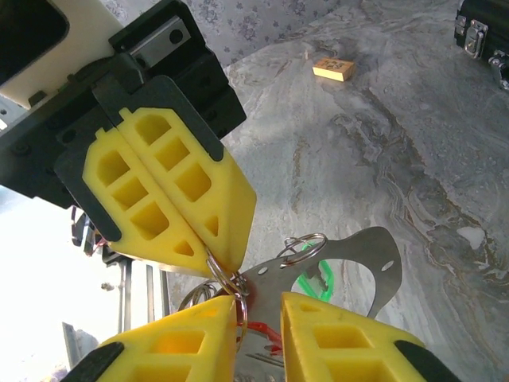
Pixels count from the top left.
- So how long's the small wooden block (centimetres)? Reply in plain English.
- Somewhere around 6.1 centimetres.
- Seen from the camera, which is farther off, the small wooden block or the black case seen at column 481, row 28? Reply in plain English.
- Probably the small wooden block.
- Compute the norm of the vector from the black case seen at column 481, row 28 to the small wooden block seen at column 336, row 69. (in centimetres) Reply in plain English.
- Somewhere around 17.7 centimetres.
